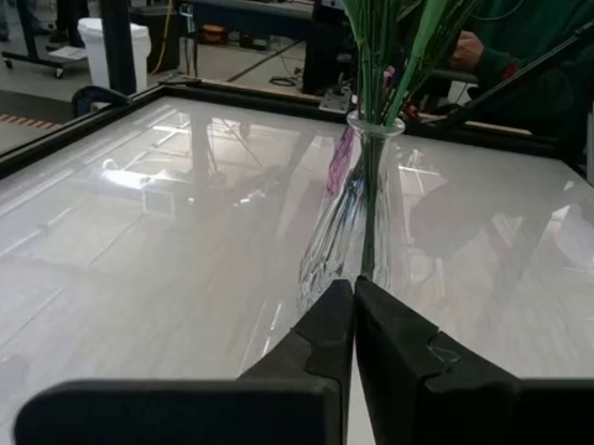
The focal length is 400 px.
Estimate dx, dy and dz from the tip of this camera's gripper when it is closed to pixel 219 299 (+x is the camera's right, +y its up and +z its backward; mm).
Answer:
(-77, -41, -211)

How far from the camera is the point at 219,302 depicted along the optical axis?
0.317 m

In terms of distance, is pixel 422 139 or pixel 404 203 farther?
pixel 422 139

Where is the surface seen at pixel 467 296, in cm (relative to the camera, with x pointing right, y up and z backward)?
(15.6, -6.7, -35.7)

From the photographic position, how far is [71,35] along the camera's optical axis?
156.57 inches

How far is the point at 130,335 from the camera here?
28.2 centimetres

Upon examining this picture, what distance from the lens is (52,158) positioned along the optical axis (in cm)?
49.7

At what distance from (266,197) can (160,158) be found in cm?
16.2

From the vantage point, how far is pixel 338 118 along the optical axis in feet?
2.419

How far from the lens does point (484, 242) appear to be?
43.9 cm

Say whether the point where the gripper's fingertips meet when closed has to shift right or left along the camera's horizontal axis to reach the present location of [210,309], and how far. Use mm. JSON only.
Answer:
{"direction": "left", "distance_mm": 81}

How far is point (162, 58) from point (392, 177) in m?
3.584

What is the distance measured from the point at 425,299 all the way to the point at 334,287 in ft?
0.892

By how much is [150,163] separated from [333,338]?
0.493 m

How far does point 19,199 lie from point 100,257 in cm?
13.8

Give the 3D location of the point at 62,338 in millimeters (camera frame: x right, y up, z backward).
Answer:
(-157, -78, -275)

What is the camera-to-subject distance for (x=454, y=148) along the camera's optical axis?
70.0 centimetres

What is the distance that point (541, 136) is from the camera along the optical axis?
2.467 ft

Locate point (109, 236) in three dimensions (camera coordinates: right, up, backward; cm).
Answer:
(-17.1, -1.3, -37.5)

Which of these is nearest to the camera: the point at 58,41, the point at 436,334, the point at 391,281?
the point at 436,334

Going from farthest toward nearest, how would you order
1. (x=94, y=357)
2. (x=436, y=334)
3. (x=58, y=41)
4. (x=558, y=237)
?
(x=58, y=41)
(x=558, y=237)
(x=94, y=357)
(x=436, y=334)

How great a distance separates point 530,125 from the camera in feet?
2.614

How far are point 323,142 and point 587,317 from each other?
1.404 ft

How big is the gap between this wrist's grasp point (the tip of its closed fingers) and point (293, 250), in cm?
28.0

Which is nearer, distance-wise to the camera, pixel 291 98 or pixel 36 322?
pixel 36 322

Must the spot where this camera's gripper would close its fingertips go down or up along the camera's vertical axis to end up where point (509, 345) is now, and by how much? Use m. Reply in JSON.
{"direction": "down", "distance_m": 0.078}
